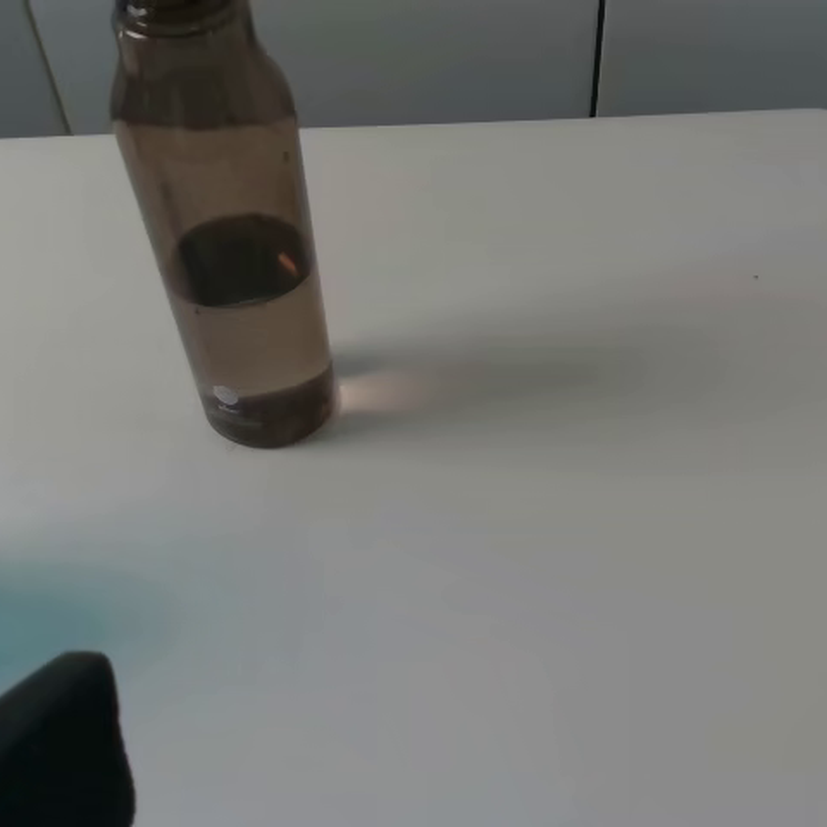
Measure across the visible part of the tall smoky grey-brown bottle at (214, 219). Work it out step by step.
Actual span ≈ 5.9 cm
Edges: (148, 233), (305, 202)
Apparent span = √((305 − 148)² + (233 − 202)²) = 160 px
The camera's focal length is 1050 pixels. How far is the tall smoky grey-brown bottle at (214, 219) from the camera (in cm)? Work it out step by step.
Depth = focal length × actual span ÷ apparent span = 1050 × 5.9 ÷ 160 = 38.7 cm
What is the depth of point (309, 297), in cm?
43.7
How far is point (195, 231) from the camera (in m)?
0.388
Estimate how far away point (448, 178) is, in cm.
61.0
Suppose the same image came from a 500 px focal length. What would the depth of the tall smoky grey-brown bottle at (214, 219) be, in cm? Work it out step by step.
Depth = focal length × actual span ÷ apparent span = 500 × 5.9 ÷ 160 = 18.4 cm
